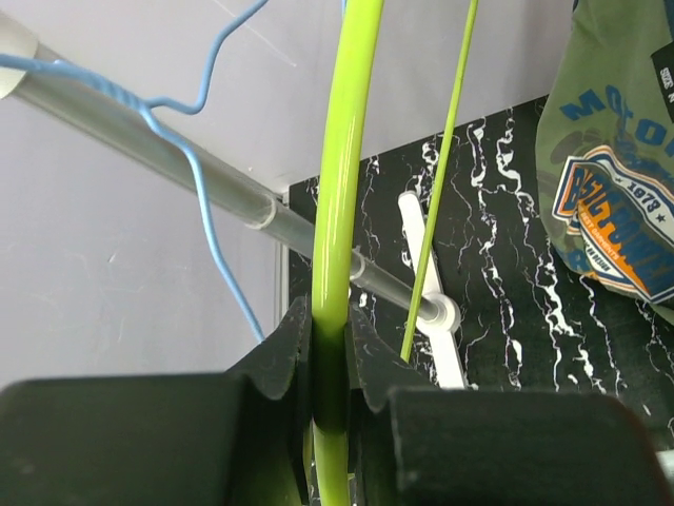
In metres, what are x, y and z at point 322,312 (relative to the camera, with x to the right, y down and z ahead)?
(-0.004, 0.016, 0.117)

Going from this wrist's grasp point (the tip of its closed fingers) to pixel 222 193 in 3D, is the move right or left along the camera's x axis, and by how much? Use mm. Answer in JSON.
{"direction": "left", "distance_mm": 58}

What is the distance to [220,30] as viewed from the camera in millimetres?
446

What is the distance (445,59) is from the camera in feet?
1.649

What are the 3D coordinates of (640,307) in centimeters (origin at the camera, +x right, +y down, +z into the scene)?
(33.0, 5.5, 44.3)

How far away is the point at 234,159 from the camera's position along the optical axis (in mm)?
687

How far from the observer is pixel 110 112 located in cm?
15.7

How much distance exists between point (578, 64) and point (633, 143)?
7.7 centimetres

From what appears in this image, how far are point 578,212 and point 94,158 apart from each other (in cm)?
56.6

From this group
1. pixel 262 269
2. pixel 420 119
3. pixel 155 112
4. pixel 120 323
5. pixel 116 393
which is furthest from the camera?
pixel 262 269

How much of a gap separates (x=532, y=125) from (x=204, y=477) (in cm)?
63.3

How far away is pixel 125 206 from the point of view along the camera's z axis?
21.18 inches

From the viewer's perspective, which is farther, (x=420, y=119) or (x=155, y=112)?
(x=420, y=119)

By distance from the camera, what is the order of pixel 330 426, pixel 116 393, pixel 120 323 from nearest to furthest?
pixel 116 393, pixel 330 426, pixel 120 323

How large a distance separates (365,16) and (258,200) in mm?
135

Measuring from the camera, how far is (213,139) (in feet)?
2.069

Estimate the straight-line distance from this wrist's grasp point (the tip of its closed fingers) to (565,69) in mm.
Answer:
313

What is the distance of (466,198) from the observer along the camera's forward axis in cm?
58.5

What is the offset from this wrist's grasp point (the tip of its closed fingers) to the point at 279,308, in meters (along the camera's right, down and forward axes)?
(-0.099, 0.069, 0.559)

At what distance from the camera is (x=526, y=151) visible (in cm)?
55.9

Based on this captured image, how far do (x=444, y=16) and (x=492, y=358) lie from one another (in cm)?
40.1

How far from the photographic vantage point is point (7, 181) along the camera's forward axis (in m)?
0.426

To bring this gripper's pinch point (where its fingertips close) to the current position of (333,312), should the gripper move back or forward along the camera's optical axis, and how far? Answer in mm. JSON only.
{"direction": "back", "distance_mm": 32}

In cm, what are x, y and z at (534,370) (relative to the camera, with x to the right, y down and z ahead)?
(23.0, 13.3, 47.9)

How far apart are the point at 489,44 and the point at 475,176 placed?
0.172 metres

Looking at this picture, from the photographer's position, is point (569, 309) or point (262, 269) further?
point (262, 269)

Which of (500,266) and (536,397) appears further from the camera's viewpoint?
(500,266)
